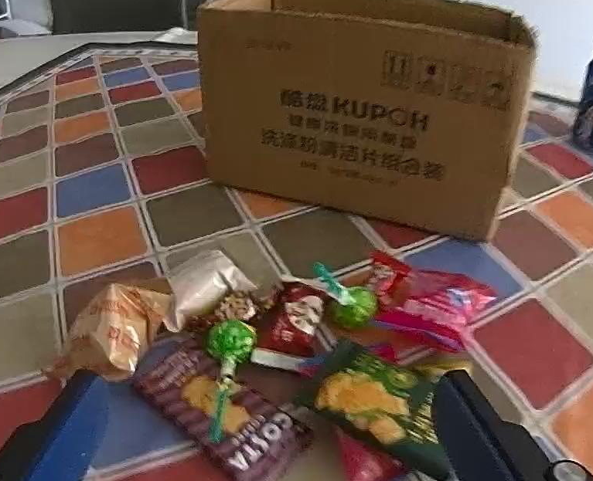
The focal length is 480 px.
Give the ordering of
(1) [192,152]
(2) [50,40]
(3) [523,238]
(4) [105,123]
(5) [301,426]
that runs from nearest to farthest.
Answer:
(5) [301,426]
(3) [523,238]
(1) [192,152]
(4) [105,123]
(2) [50,40]

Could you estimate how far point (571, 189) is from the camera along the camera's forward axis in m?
0.40

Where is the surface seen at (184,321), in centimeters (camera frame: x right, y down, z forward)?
(-6.4, 4.6, 26.5)

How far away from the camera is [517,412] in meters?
0.23

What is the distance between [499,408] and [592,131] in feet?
1.25

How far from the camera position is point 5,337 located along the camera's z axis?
262 mm

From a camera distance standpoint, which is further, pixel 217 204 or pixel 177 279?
pixel 217 204

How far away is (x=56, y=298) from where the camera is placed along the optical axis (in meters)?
0.29

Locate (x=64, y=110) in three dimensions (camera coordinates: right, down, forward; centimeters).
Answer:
(-29.5, -16.7, 54.3)

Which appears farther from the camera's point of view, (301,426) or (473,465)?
(301,426)

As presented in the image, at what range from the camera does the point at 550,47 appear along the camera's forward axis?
1.27 meters

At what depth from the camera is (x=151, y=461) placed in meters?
0.21

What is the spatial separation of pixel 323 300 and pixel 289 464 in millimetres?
100

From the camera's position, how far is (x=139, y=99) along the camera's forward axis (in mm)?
556

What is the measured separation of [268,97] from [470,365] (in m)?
0.22

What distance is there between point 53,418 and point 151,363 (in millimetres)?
176

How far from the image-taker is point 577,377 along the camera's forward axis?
0.796ft
